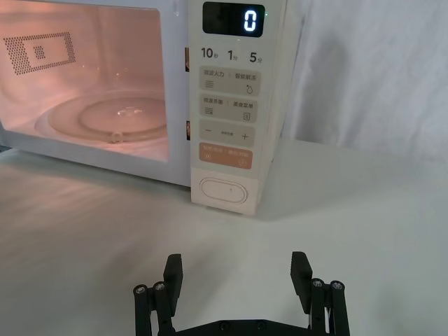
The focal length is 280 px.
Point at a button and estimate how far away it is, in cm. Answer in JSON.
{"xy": [225, 191], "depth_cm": 32.0}
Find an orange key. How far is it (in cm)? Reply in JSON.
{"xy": [225, 157], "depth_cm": 29.7}
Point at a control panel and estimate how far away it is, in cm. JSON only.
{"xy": [227, 105], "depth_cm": 26.6}
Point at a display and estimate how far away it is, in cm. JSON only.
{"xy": [234, 19], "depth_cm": 22.6}
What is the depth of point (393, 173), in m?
0.457
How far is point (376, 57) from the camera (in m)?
0.508
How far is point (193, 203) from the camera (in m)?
0.364
